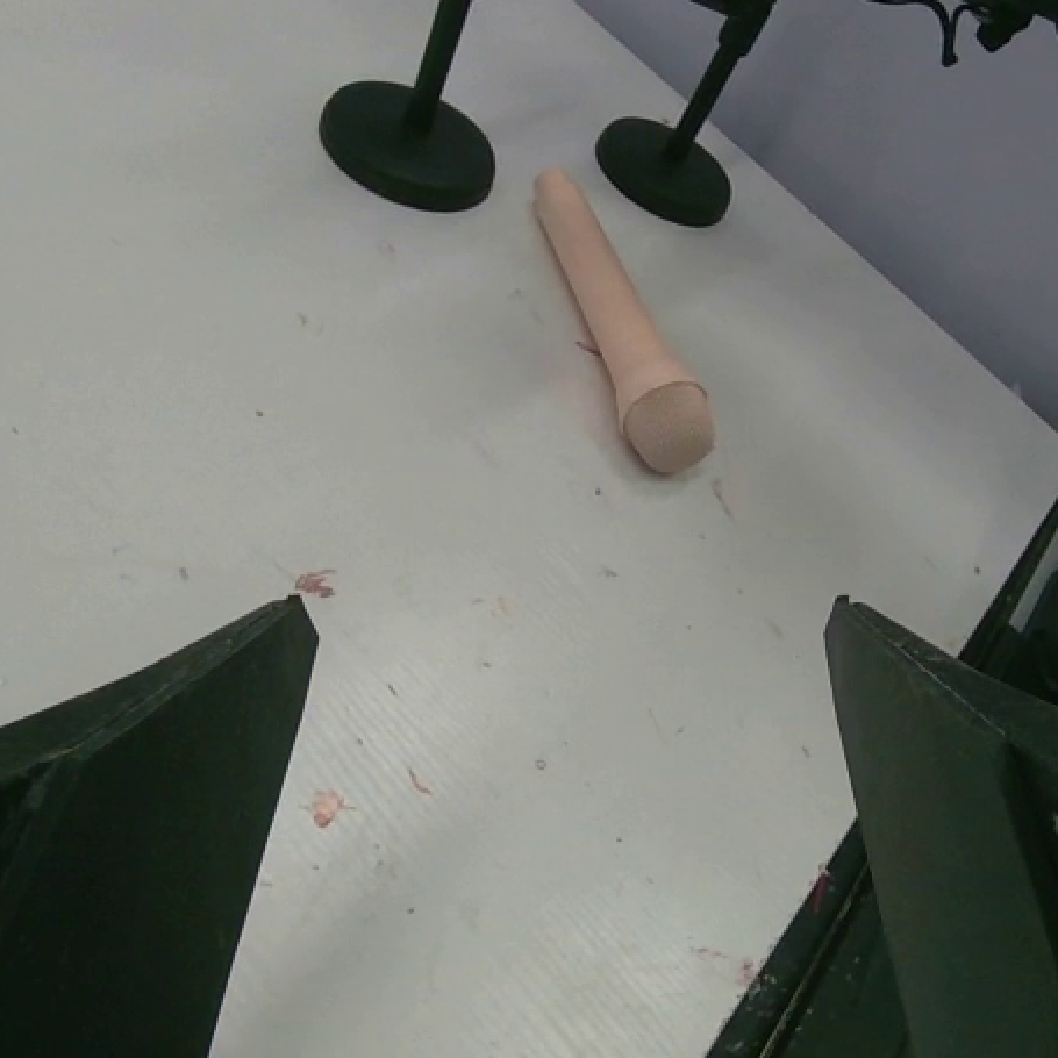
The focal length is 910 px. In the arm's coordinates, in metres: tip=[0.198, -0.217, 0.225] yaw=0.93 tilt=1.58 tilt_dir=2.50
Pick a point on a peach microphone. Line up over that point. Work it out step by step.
Peach microphone: pixel (663, 412)
Spot straight below the gripper: (322, 953)
Error right in the picture ≈ 0.115 m
Error up in the picture ≈ 0.260 m
Picture right, in the arm's axes = (cos(yaw), sin(yaw)) = (cos(0.93), sin(0.93)) = (0.598, 0.802)
Picture up, in the arm's axes = (-sin(yaw), cos(yaw)) = (-0.802, 0.598)
Move = error right * picture right + error up * picture up = 0.115 * (0.598, 0.802) + 0.260 * (-0.802, 0.598) = (-0.140, 0.248) m
Target = tip + move = (0.198, -0.217) + (-0.140, 0.248) = (0.058, 0.031) m
Length of the move = sqrt((-0.140)^2 + 0.248^2) = 0.285 m
Lined up before moving (within 0.02 m)? 0.285 >= 0.02, so no
